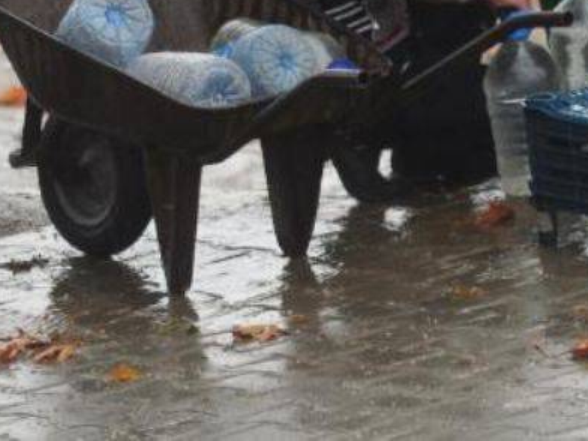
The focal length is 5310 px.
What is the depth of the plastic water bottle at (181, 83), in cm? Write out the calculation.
Edges: (127, 73), (248, 77)
Real span: about 33.0 cm
Apparent span = sqrt((248 - 127)^2 + (77 - 73)^2) = 121 px
Distance = focal length * real span / apparent span = 5310 * 33.0 / 121 = 1448.2 cm
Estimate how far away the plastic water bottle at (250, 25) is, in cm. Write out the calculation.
Edges: (213, 35), (342, 47)
Real span: about 37.3 cm
Apparent span = sqrt((342 - 213)^2 + (47 - 35)^2) = 130 px
Distance = focal length * real span / apparent span = 5310 * 37.3 / 130 = 1523.6 cm
